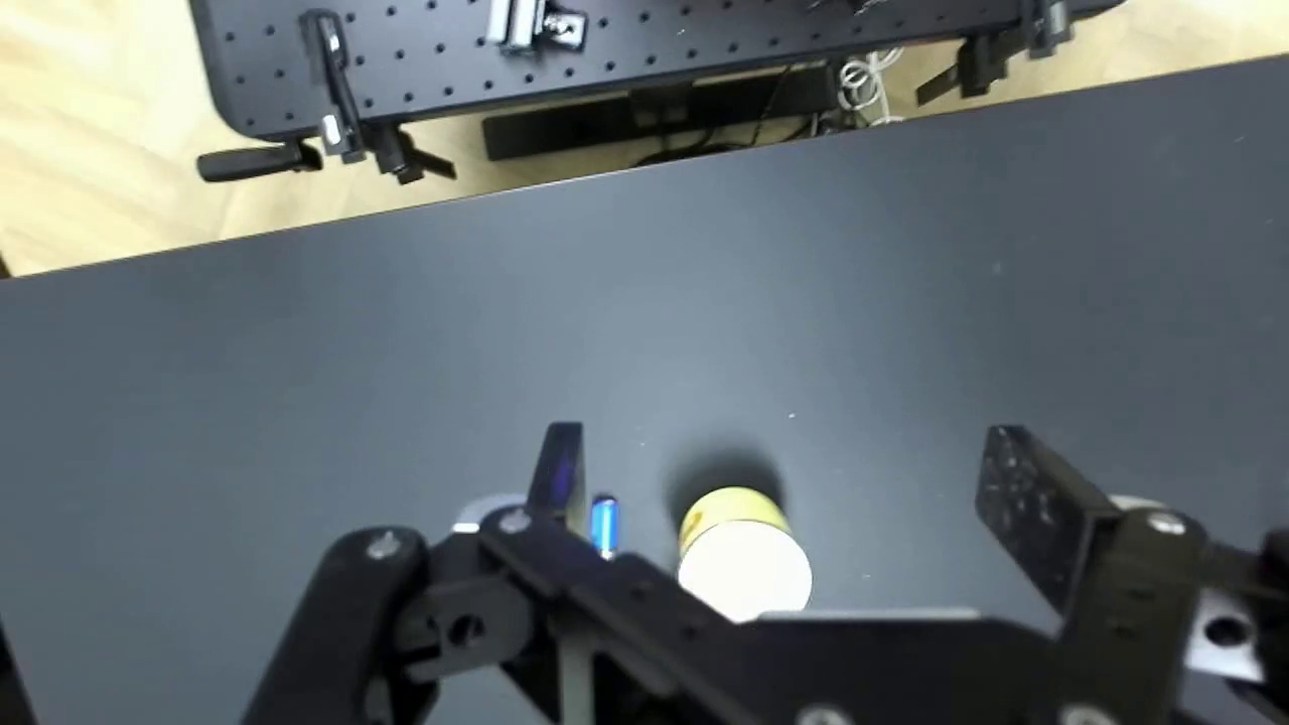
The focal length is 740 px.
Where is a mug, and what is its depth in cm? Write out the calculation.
Pixel: (740, 564)
Edges: (678, 565), (797, 542)
Apparent size = √((797 − 678)² + (565 − 542)²) = 121 px
Physical size ≈ 8.5 cm
Distance from the camera = focal length × physical size / apparent size = 740 × 8.5 / 121 = 52.0 cm
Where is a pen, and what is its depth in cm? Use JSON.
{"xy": [604, 525], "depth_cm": 59.4}
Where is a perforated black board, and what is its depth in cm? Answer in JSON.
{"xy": [655, 45], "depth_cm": 53.7}
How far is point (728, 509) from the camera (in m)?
0.55
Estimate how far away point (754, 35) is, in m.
0.54
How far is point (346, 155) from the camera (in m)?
0.55
